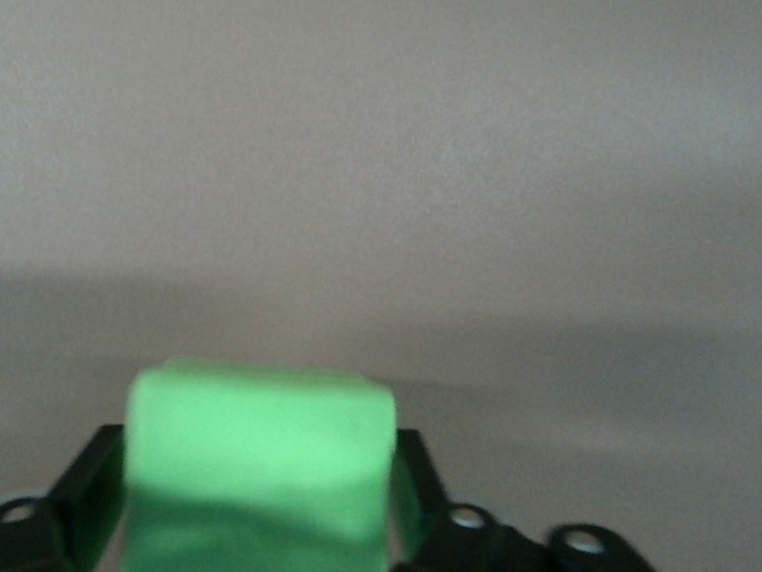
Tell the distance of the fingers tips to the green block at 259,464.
3.3 centimetres

